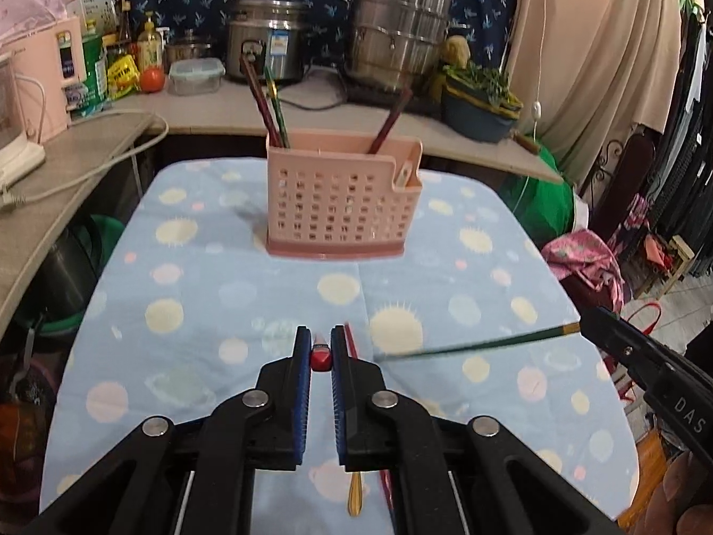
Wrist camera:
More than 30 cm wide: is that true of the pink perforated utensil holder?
No

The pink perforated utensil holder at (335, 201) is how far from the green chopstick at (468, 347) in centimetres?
Roughly 22.6 cm

